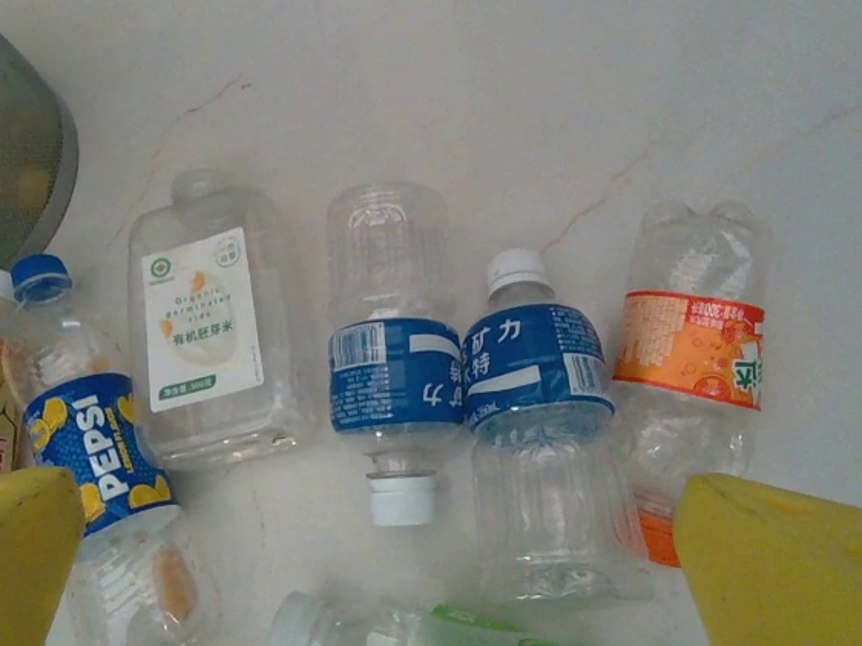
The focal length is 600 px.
**Question:** If you push the Pepsi bottle at (89, 439) sideways from its left side, as seen from the camera, does it move toward the gripper or away from the gripper?
**Answer:** toward the gripper

**Question:** Of the two upright gridlines in a rule-of-thirds overlay, which one, left or right, is closer to the Pepsi bottle at (89, 439)?
**Answer:** left

**Question:** If the orange-banded bottle at (690, 347) is towed to the left on screen, is it being pulled toward the square bottle at (204, 324)?
**Answer:** yes

**Question:** If a box is put right beside the orange-banded bottle at (690, 347) on its left-hand side in the picture, is it horizontally closer to the square bottle at (204, 324) than the orange-banded bottle at (690, 347) is?
**Answer:** yes

